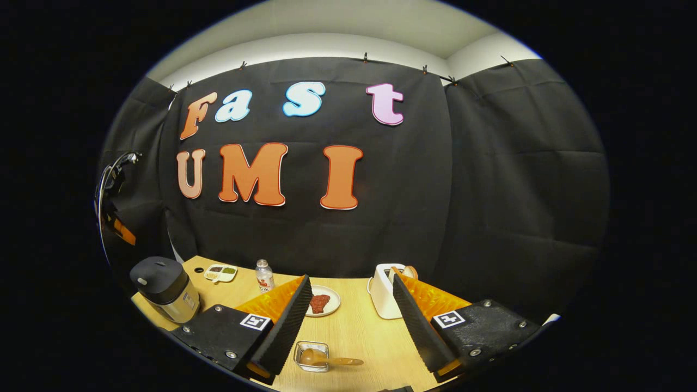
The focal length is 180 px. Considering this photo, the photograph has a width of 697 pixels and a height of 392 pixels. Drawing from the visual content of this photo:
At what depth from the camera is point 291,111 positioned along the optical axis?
654mm

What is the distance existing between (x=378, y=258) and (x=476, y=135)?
0.86m

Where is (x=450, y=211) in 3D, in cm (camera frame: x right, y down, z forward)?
(50.9, 6.9, 78.5)

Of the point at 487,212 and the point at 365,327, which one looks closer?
the point at 365,327

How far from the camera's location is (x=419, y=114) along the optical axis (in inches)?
28.91

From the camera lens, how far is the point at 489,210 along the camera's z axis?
1.874 feet

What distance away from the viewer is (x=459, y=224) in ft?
2.35

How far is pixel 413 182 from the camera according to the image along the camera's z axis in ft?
2.51

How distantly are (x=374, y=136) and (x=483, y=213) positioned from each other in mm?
620

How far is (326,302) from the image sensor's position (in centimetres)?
54.1

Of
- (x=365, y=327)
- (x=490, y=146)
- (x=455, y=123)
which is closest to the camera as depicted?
(x=365, y=327)

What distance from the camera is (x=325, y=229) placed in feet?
2.48

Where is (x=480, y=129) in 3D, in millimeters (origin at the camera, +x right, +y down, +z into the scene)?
(649, -398, 621)

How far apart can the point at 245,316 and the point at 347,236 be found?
0.72 metres

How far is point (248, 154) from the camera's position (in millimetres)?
661

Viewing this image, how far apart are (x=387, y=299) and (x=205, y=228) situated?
0.94 meters

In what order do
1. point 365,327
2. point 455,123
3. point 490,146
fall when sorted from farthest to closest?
point 455,123 → point 490,146 → point 365,327

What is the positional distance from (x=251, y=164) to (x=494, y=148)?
3.632 feet

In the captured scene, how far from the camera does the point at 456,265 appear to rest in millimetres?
675

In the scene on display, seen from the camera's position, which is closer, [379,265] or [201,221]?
[379,265]

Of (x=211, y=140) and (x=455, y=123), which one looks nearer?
(x=211, y=140)

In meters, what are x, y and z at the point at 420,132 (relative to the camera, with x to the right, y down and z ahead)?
(0.341, -0.373, 0.744)

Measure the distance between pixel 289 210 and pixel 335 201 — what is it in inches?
8.10
